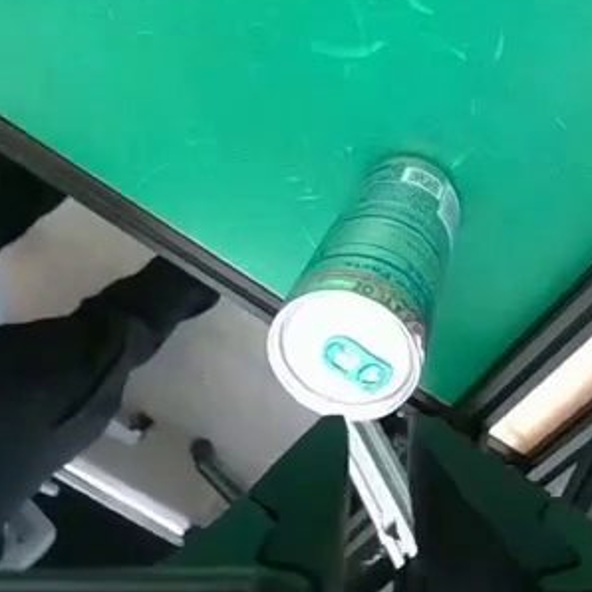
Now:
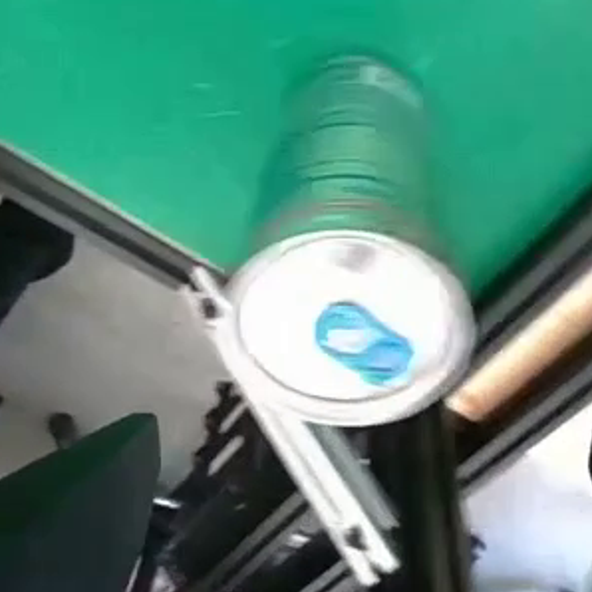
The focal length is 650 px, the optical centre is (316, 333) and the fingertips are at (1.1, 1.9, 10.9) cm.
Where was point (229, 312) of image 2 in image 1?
[273, 335]
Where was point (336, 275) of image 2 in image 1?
[336, 318]
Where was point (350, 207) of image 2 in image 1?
[347, 276]
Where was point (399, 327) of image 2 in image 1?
[381, 356]
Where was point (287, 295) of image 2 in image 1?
[307, 327]
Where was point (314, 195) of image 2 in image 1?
[328, 266]
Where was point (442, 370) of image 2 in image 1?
[410, 388]
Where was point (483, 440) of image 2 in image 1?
[526, 470]
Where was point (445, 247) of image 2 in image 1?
[419, 309]
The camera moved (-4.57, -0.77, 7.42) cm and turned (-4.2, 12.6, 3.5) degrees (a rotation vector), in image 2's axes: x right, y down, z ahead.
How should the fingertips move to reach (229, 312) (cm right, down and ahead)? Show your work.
Same point in image 1: (273, 335)
Lens distortion: small
Without the rotation = (273, 335) rotated by (4.2, -12.6, -3.5) degrees = (123, 293)
Shift in x = 123 - 229 = -106 px
Pixels from centre = 123 - 316 = -193 px
Depth = (focal length × move right - pixels from centre × move ahead) / shift = (650 × (-4.57) - (-193) × 7.42) / (-106) = (-2970.5 - (-1432.06)) / (-106) = -1538.44 / (-106) = 14.5 cm
Right of the camera = (x - centre x) × depth / focal length = (229 - 316) × 14.5 / 650 = -1.9 cm
Down from the camera = (y - centre y) × depth / focal length = (312 - 333) × 14.5 / 650 = -0.5 cm
From the fingertips = (right, down, depth) - fingertips = (-1.9, -0.5, 14.5) - (1.1, 1.9, 10.9) = (-3.0, -2.4, 3.6) cm
If I closed now, would that point be between the fingertips? no
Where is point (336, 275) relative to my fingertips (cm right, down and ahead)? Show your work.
Same point in image 1: (336, 318)
Lens distortion: small
Without the rotation = (336, 318) rotated by (4.2, -12.6, -3.5) degrees = (189, 273)
Shift in x = 189 - 336 = -147 px
Pixels from centre = 189 - 316 = -127 px
Depth = (focal length × move right - pixels from centre × move ahead) / shift = (650 × (-4.57) - (-127) × 7.42) / (-147) = (-2970.5 - (-942.34)) / (-147) = -2028.16 / (-147) = 13.8 cm
Right of the camera = (x - centre x) × depth / focal length = (336 - 316) × 13.8 / 650 = 0.4 cm
Down from the camera = (y - centre y) × depth / focal length = (275 - 333) × 13.8 / 650 = -1.2 cm
From the fingertips = (right, down, depth) - fingertips = (0.4, -1.2, 13.8) - (1.1, 1.9, 10.9) = (-0.7, -3.1, 2.9) cm
If I closed now, would that point be between the fingertips? no
